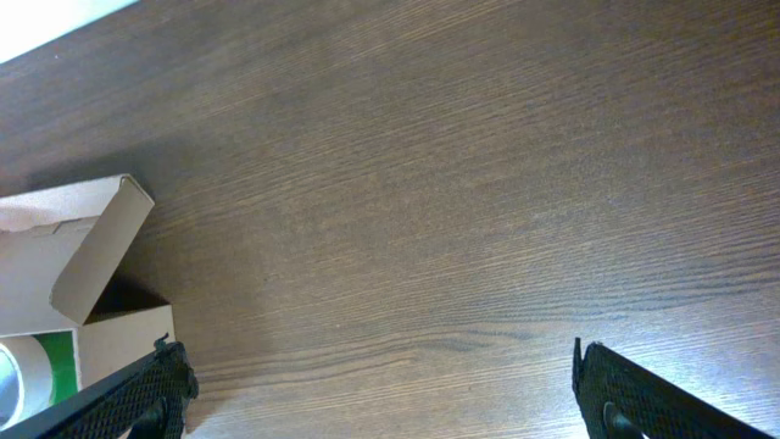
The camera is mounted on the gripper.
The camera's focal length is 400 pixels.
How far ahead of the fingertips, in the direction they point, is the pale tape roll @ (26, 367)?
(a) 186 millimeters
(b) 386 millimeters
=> (a)
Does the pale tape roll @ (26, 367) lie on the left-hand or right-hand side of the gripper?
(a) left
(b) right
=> (a)
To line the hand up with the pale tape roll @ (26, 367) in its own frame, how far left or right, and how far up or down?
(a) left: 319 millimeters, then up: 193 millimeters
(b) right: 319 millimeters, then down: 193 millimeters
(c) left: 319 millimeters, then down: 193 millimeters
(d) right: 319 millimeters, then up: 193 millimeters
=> (c)
